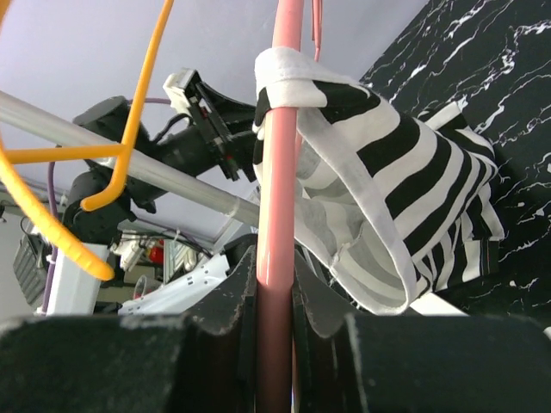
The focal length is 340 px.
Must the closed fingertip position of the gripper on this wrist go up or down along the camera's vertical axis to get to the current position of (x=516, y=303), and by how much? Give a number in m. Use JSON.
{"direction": "down", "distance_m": 0.078}

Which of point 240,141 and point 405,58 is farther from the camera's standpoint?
point 405,58

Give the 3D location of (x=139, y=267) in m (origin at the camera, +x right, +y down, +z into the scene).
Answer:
(-0.959, 0.393, 2.317)

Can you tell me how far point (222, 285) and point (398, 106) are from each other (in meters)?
0.560

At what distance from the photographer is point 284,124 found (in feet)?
0.380

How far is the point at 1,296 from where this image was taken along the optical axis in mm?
1333

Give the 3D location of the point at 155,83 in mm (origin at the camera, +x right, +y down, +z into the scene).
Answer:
(-231, -238, 626)

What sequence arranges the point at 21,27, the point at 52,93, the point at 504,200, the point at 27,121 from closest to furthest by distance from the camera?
the point at 27,121, the point at 504,200, the point at 21,27, the point at 52,93

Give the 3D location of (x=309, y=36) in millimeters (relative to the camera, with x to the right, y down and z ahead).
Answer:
(56, -321, 619)

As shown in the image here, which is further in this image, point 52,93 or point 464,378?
point 52,93

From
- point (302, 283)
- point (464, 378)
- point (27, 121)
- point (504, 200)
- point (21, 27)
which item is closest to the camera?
point (464, 378)

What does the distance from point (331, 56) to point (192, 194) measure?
1.555 feet

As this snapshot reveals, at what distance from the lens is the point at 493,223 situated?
38.1 centimetres

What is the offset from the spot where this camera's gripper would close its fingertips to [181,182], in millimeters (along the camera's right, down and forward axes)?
(-89, -45, 163)

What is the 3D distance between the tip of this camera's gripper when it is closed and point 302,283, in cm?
5.1

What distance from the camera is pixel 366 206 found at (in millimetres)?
147

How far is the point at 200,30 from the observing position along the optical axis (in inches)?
22.88

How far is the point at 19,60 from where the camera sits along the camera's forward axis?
557mm

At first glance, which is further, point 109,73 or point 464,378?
point 109,73

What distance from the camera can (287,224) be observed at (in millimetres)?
105

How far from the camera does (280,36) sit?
128 millimetres

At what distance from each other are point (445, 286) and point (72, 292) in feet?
1.534

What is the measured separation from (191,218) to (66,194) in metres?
0.282

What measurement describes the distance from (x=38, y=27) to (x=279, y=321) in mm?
665

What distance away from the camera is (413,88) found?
1.838ft

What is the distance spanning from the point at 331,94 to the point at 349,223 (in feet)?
0.257

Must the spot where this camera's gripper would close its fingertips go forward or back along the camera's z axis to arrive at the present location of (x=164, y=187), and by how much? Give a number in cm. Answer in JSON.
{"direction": "forward", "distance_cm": 15.9}
